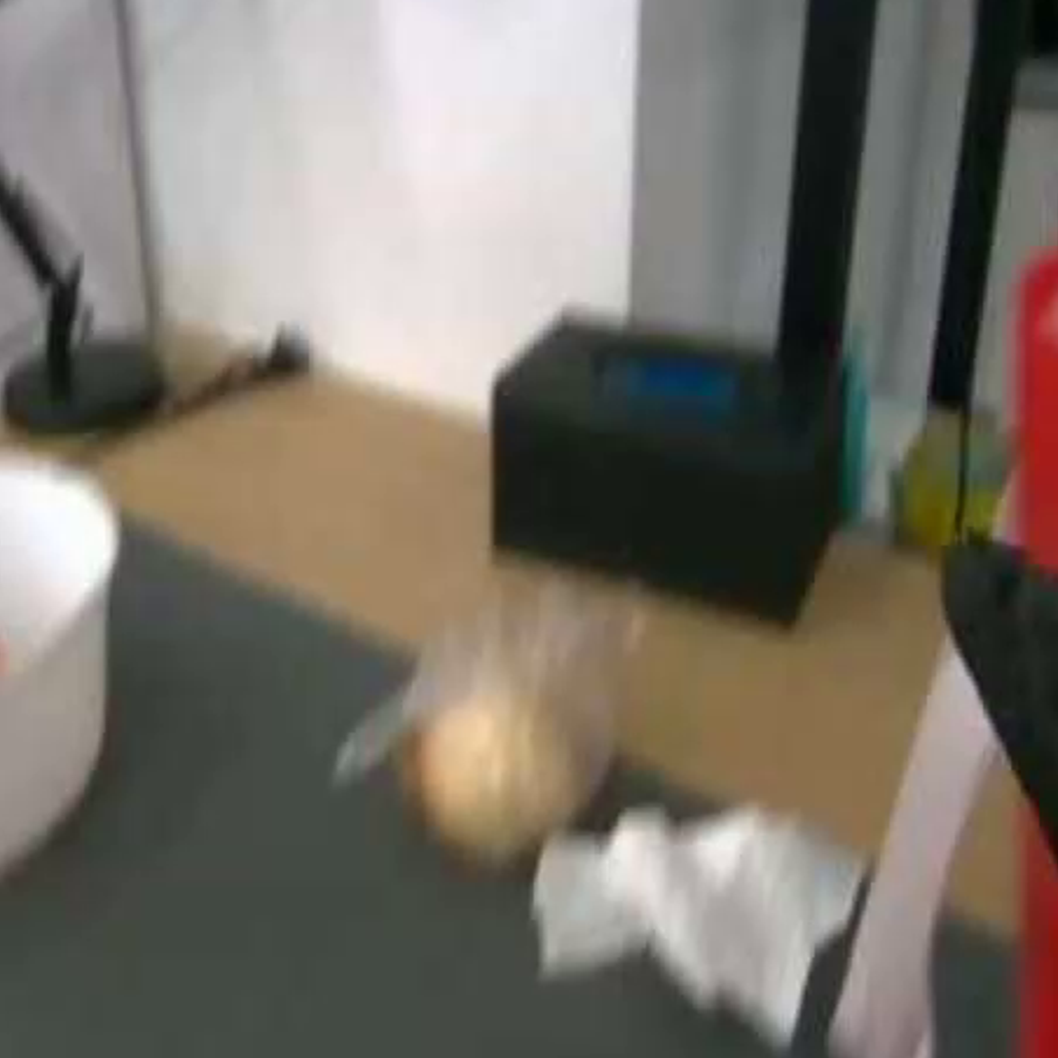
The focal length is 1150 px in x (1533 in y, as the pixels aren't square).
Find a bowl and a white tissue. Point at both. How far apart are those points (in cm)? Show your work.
Bowl: pixel (33, 701), depth: about 53.1 cm
White tissue: pixel (736, 895), depth: about 48.9 cm
Offset across the image: about 31.9 cm
Depth offset = 53.1 - 48.9 = 4.2 cm
Straight-line distance = sqrt(offset across the image^2 + depth offset^2) = sqrt(31.9^2 + 4.2^2) = 32.2 cm
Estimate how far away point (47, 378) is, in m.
1.022
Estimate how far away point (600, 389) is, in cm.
73.3
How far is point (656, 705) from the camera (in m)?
0.638
